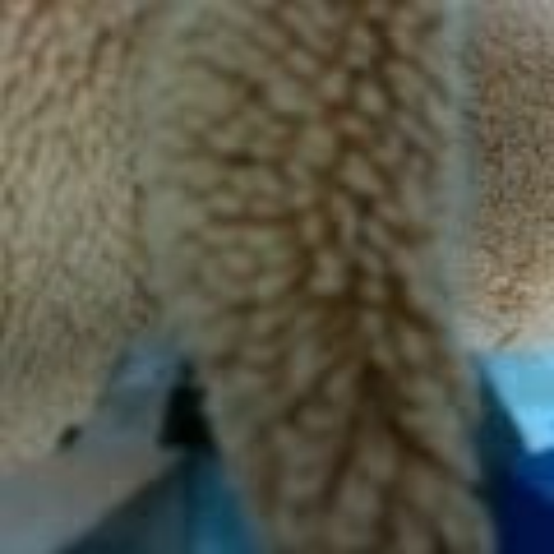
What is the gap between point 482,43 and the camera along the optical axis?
0.12 meters

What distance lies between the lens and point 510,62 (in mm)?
123

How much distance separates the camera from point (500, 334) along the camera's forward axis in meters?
0.14

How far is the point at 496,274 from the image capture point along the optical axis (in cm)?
13.5

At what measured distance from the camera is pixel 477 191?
130mm

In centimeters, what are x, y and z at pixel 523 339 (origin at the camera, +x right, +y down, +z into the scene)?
(4.4, 0.8, 13.8)

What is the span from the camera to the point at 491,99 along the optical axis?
12.5 centimetres

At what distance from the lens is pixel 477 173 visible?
0.13m

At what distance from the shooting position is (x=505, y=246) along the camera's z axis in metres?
0.13

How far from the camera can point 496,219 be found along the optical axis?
132mm

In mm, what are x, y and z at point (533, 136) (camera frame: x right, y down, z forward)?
(42, -29, 126)

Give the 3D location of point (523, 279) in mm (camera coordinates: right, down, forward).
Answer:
(43, -4, 135)
